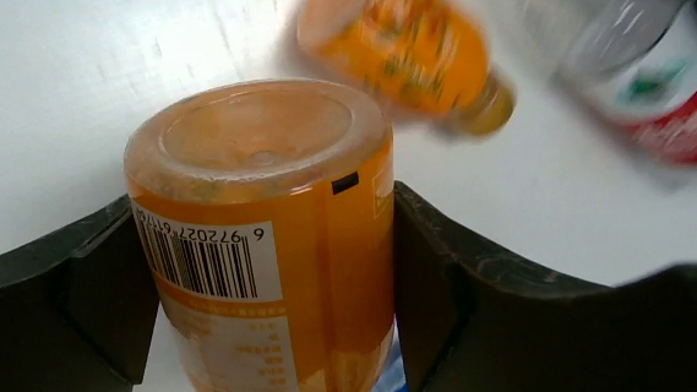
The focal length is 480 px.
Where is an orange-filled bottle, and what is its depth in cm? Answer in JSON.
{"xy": [260, 180], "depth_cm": 9.0}
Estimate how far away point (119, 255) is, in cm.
10.2
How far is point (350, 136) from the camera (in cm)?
10.8
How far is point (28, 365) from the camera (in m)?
0.069
